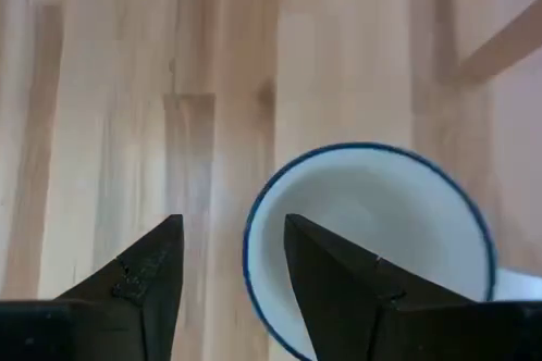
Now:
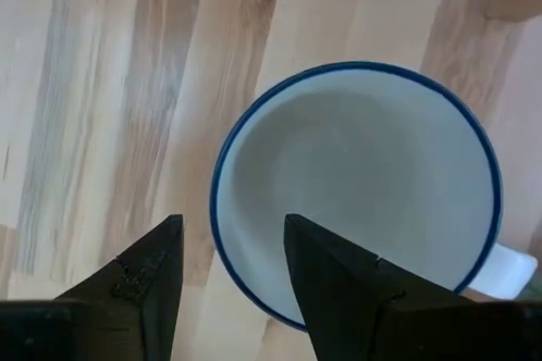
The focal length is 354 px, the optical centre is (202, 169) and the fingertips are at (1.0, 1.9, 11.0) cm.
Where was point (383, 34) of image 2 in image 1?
[371, 116]
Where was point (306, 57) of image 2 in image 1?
[311, 146]
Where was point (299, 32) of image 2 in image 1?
[300, 128]
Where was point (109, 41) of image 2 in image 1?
[148, 165]
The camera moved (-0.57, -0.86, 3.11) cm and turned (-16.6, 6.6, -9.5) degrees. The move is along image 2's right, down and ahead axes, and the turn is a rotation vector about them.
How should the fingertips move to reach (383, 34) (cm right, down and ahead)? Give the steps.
In image 1: (371, 116)
Lens distortion: small
Without the rotation = (371, 116) rotated by (16.6, -6.6, 9.5) degrees = (349, 37)
Shift in x = 349 - 383 = -34 px
Pixels from centre = 349 - 202 = 147 px
Depth = (focal length * move right - pixels from centre * move ahead) / shift = (354 * (-0.57) - 147 * 3.11) / (-34) = (-201.78 - 457.17) / (-34) = -658.95 / (-34) = 19.4 cm
Right of the camera ~ 10.1 cm
Down from the camera ~ -7.5 cm
Offset = (right, down, depth) - fingertips = (10.1, -7.5, 19.4) - (1.0, 1.9, 11.0) = (9.1, -9.4, 8.4) cm
Would the fingertips close on that exact spot? no
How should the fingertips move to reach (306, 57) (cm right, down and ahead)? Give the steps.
In image 1: (311, 146)
Lens distortion: small
Without the rotation = (311, 146) rotated by (16.6, -6.6, 9.5) degrees = (283, 57)
Shift in x = 283 - 306 = -23 px
Pixels from centre = 283 - 202 = 81 px
Depth = (focal length * move right - pixels from centre * move ahead) / shift = (354 * (-0.57) - 81 * 3.11) / (-23) = (-201.78 - 251.91) / (-23) = -453.69 / (-23) = 19.7 cm
Right of the camera = (x - centre x) * depth / focal length = (306 - 202) * 19.7 / 354 = 5.8 cm
Down from the camera = (y - centre y) * depth / focal length = (57 - 169) * 19.7 / 354 = -6.2 cm
Offset = (right, down, depth) - fingertips = (5.8, -6.2, 19.7) - (1.0, 1.9, 11.0) = (4.8, -8.1, 8.7) cm
Would the fingertips close on that exact spot? no
